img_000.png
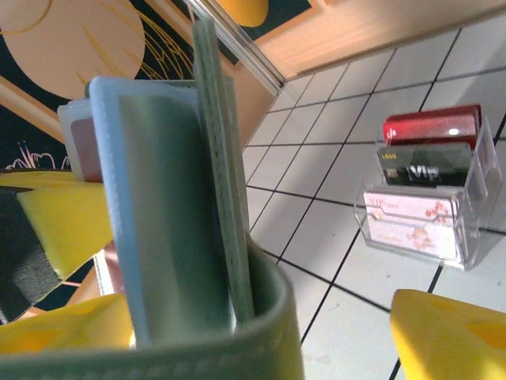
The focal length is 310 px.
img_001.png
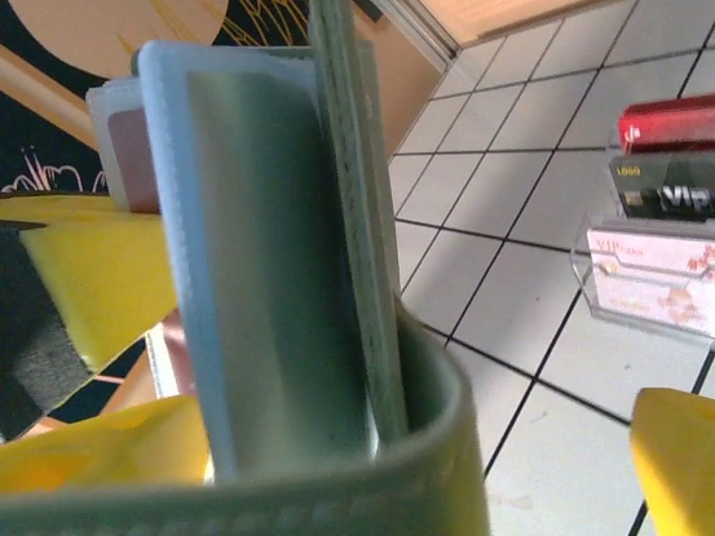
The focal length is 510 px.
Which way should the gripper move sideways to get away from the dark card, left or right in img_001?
Left
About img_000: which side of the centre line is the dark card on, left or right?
Right
